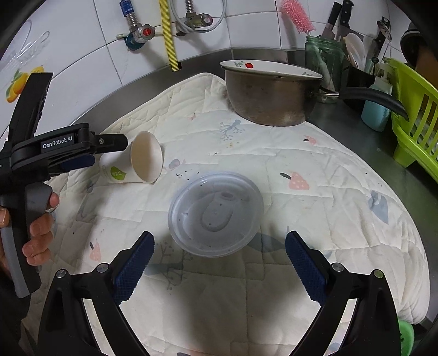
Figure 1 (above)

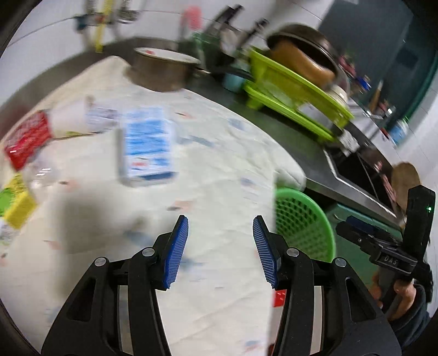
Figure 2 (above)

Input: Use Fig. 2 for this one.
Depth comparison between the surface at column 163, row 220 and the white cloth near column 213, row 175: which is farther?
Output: the white cloth near column 213, row 175
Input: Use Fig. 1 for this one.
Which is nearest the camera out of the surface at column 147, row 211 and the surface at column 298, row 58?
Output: the surface at column 147, row 211
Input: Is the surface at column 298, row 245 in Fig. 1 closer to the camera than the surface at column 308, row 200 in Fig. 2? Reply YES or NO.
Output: YES
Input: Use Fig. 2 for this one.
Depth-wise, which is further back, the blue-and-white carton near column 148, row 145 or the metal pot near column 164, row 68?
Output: the metal pot
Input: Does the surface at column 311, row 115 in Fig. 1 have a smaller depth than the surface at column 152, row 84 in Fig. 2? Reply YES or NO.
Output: YES
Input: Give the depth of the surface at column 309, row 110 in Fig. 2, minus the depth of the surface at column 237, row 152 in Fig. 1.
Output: 20.6 centimetres
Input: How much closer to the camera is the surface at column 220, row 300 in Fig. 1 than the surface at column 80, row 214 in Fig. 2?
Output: 3.7 centimetres
